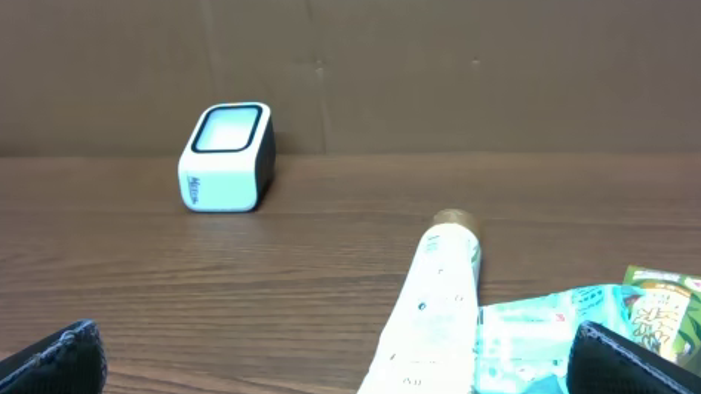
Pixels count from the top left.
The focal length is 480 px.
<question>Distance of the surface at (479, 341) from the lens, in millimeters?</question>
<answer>around 298 mm</answer>
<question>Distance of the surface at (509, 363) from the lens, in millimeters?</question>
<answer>around 286 mm</answer>
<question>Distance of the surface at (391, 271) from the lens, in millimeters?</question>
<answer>around 416 mm</answer>
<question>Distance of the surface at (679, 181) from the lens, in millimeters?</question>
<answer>around 507 mm</answer>
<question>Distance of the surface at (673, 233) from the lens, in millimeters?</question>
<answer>around 431 mm</answer>
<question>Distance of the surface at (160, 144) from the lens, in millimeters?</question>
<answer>around 713 mm</answer>
